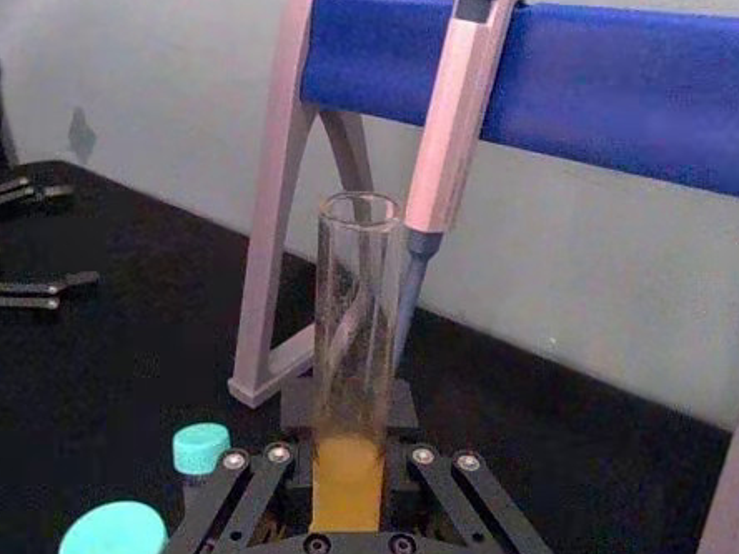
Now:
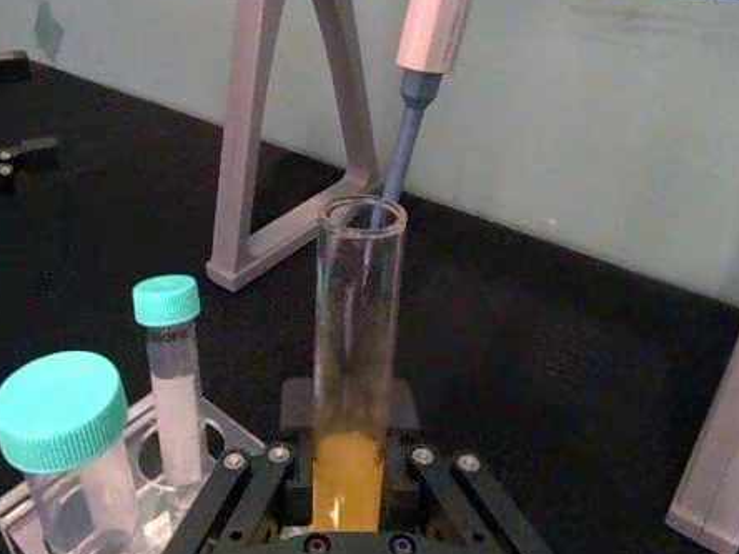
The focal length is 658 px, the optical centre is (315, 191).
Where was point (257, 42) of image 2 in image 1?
[279, 184]
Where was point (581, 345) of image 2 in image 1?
[579, 468]
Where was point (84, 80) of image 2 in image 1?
[113, 182]
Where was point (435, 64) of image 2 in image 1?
[437, 225]
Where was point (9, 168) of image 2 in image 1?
[55, 302]
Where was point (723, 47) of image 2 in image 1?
[700, 194]
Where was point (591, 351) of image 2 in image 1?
[589, 476]
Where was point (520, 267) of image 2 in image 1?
[522, 385]
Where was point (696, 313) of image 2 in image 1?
[689, 437]
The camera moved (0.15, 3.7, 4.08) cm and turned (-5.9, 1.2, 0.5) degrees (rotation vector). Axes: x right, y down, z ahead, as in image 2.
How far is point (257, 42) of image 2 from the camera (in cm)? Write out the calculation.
Same point in image 1: (279, 184)
Lens distortion: small
With the camera's turn undone = (279, 184) rotated by (5.9, -1.2, -0.5) degrees = (265, 116)
Parallax in y = 116 - 42 = 74 px
Pixels from centre = 116 - 191 = -75 px
Depth = (focal length * move down - pixels from centre * move ahead) / parallax = (658 * 3.7 - (-75) * 4.08) / 74 = (2434.6 - (-306)) / 74 = 2740.6 / 74 = 37.0 cm
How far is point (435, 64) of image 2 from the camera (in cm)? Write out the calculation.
Same point in image 1: (437, 225)
Lens distortion: small
With the camera's turn undone = (437, 225) rotated by (5.9, -1.2, -0.5) degrees = (423, 156)
Parallax in y = 156 - 64 = 92 px
Pixels from centre = 156 - 191 = -35 px
Depth = (focal length * move down - pixels from centre * move ahead) / parallax = (658 * 3.7 - (-35) * 4.08) / 92 = (2434.6 - (-142.8)) / 92 = 2577.4 / 92 = 28.0 cm
